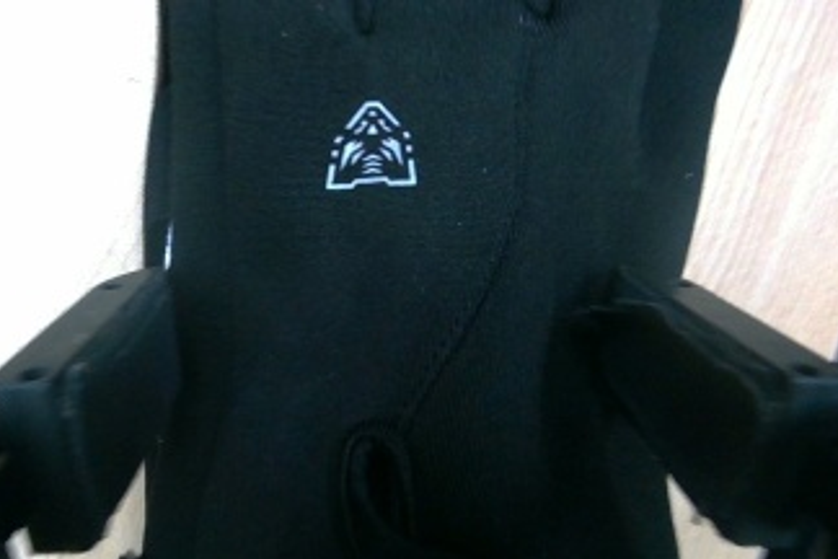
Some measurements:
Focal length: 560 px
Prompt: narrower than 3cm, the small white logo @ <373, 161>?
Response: Yes

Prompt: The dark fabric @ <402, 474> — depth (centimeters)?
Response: Roughly 9.2cm

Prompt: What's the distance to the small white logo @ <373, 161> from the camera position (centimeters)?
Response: Roughly 8.9cm

